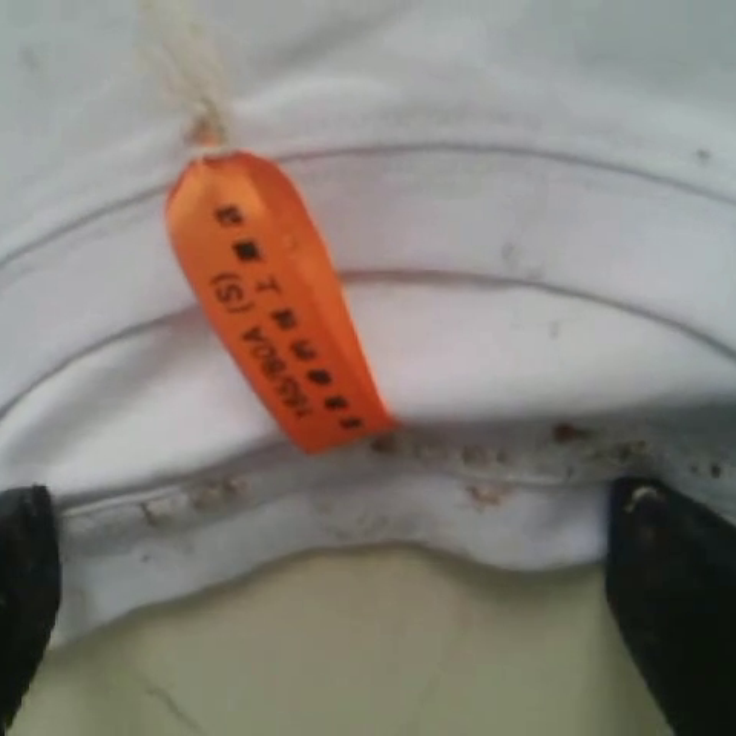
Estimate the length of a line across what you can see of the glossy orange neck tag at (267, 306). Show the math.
Real size ≈ 1.8 cm
Edge pixels: (217, 332), (335, 273)
Apparent size = √((335 − 217)² + (332 − 273)²) = 132 px
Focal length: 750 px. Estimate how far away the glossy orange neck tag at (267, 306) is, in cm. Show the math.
Depth = focal length × real size ÷ apparent size = 750 × 1.8 ÷ 132 = 10.2 cm
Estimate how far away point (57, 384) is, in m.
0.114
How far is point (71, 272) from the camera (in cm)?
11.0
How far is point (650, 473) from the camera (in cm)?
11.3
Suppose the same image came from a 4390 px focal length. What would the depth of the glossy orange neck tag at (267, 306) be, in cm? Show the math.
Depth = focal length × real size ÷ apparent size = 4390 × 1.8 ÷ 132 = 59.9 cm
